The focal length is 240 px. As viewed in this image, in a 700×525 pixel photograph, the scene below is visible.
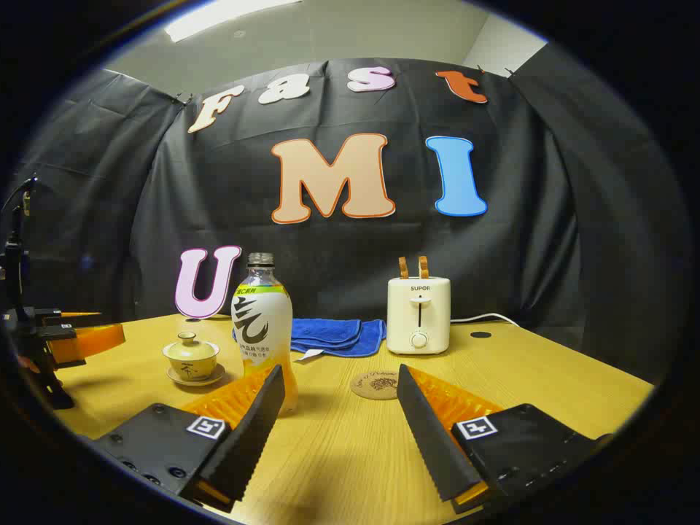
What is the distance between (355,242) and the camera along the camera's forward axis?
0.695 m

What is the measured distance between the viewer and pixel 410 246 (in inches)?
26.67

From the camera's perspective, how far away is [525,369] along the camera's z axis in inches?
10.84

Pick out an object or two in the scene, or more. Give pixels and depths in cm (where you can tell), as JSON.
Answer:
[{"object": "wooden table", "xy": [556, 379]}, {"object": "bottle", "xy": [263, 326], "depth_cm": 20.9}, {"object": "teacup", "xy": [191, 359], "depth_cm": 22.9}, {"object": "white toaster", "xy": [418, 315], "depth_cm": 42.2}, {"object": "round brown coaster", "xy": [375, 383], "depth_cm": 31.8}]

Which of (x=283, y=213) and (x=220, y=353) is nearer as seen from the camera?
(x=220, y=353)

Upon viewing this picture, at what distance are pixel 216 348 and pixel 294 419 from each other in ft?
0.517

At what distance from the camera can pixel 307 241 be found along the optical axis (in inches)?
28.14

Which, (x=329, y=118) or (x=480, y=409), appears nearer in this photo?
(x=480, y=409)

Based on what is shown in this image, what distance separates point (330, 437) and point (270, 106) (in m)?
1.161

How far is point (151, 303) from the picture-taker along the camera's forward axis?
0.750 metres

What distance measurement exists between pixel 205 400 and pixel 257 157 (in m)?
0.870

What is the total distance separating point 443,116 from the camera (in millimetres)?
659

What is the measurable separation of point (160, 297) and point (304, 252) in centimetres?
70.2

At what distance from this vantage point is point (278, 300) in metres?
0.222

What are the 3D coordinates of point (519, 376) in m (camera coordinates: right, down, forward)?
(0.272, 0.203, 0.257)

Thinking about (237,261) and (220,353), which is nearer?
(220,353)

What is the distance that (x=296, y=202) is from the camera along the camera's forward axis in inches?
27.86

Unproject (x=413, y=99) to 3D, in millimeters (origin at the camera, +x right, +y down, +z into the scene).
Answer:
(250, -726, 682)
